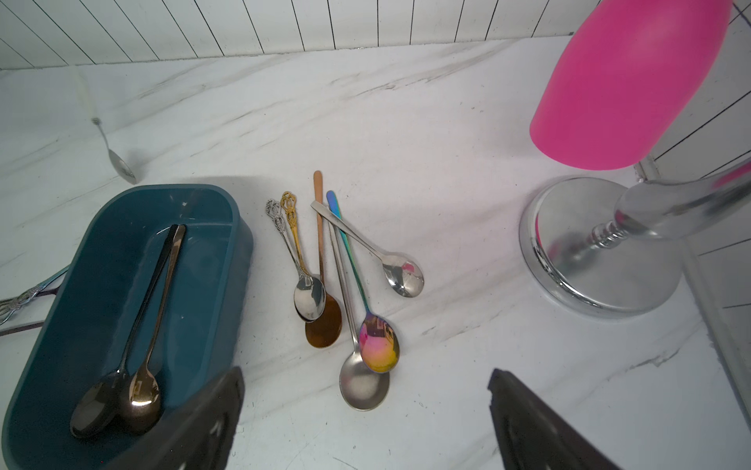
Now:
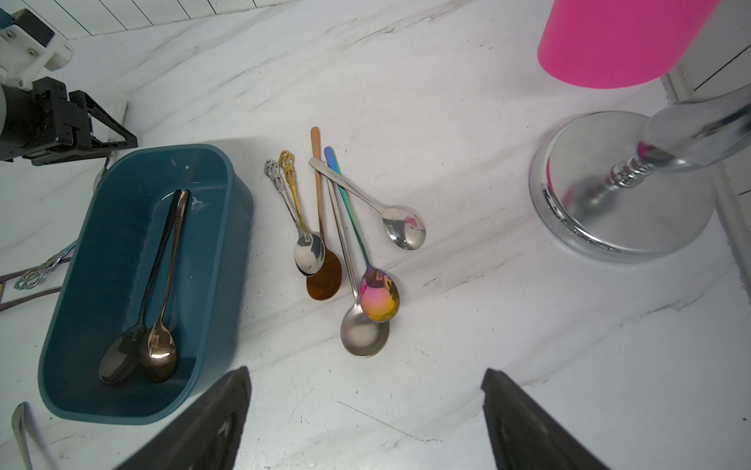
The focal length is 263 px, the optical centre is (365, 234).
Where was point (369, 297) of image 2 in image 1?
[370, 346]
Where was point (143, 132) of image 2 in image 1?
[142, 162]
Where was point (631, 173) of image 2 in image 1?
[610, 236]
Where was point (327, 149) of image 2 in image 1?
[329, 193]
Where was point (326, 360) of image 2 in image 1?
[323, 411]
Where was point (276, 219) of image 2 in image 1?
[275, 260]
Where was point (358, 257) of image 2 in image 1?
[358, 303]
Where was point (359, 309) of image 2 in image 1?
[359, 357]
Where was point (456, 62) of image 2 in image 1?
[451, 120]
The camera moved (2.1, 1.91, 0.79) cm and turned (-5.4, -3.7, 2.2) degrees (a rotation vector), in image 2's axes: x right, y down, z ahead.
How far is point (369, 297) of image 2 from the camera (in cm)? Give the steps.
Match in image 1: (370, 346)
Lens distortion: small, but non-square pixels can throw off triangulation
Estimated depth ≈ 24.9 cm
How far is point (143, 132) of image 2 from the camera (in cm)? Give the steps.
Match in image 1: (142, 162)
Lens distortion: small
Without the rotation = (142, 162) rotated by (5.4, 3.7, -2.2) degrees = (161, 147)
Shift in x = 161 - 143 = 18 px
Pixels from centre = 161 - 365 = -204 px
Depth = (focal length · move right - pixels from centre · move ahead) / shift = (263 · 2.1 - (-204) · 0.79) / 18 = (552.3 - (-161.16)) / 18 = 713.46 / 18 = 39.6 cm
